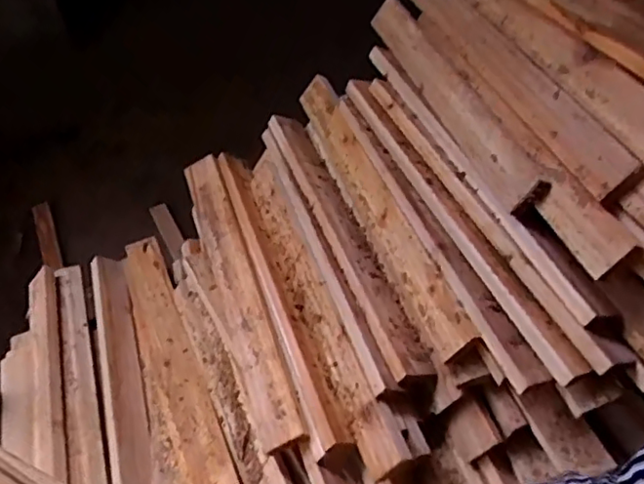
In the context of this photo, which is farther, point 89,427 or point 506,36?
point 89,427

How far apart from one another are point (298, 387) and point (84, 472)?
319mm

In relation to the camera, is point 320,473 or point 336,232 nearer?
point 320,473

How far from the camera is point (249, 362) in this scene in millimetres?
777

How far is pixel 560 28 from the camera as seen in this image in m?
0.70

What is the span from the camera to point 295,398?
73.0 centimetres

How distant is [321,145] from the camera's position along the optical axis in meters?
0.96

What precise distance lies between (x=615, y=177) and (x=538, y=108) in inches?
5.50

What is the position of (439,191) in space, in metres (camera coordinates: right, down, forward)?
(0.141, -0.060, 0.753)

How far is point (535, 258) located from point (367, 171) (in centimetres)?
26.0

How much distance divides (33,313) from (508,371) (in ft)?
2.55

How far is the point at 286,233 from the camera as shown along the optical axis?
87.6cm

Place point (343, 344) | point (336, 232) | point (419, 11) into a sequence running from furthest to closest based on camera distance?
point (419, 11) → point (336, 232) → point (343, 344)

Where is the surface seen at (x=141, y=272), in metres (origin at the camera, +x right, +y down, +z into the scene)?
(-0.290, 0.049, 1.007)

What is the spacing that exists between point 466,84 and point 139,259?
59.0 cm

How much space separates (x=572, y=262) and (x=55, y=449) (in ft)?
2.25

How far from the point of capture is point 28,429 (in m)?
0.88

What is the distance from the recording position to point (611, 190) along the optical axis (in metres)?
0.60

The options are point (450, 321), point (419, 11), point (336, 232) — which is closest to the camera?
point (450, 321)

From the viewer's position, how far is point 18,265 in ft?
6.44

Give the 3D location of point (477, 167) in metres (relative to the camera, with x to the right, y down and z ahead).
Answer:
(0.183, -0.088, 0.735)

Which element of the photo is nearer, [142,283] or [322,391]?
[322,391]

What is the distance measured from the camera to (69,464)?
2.700 feet
